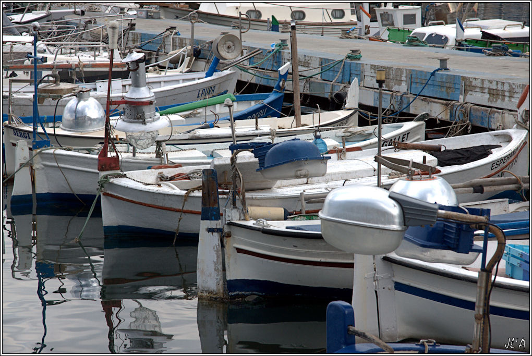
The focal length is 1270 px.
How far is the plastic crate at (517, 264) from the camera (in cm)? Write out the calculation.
Edge pixels: (516, 244), (516, 279)
Real span ≈ 27.9 cm
Span in pixels = 279 − 244 = 35 px
Depth = focal length × real span / span in pixels = 1270 × 27.9 / 35 = 1012.4 cm
